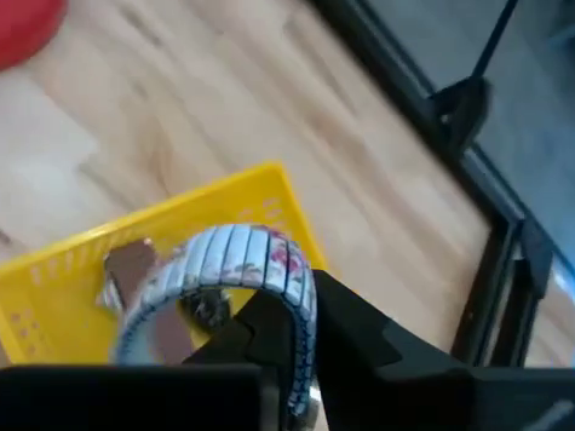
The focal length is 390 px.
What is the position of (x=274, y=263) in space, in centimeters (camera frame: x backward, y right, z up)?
(-8.1, -0.3, -1.0)

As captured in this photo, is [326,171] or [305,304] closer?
[305,304]

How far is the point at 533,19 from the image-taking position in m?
2.787

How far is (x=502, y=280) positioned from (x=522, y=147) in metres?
2.291

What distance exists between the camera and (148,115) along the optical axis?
0.247m

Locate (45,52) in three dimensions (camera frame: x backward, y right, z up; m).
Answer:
(-0.219, -0.140, 0.094)

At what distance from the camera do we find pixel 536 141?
2454 millimetres

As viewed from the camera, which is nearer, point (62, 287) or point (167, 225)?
point (62, 287)

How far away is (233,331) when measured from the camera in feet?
0.227

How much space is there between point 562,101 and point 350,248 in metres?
3.154

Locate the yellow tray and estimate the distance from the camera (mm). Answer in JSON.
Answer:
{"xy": [57, 289], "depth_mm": 195}

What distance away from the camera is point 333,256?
0.307m

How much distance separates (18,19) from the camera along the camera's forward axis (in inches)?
7.53

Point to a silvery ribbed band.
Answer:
(237, 258)

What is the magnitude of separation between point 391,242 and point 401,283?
0.036 m

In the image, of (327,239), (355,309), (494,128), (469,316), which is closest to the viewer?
(355,309)

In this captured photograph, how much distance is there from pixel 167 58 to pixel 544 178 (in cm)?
266.7

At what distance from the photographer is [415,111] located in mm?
384

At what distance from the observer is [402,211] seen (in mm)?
362
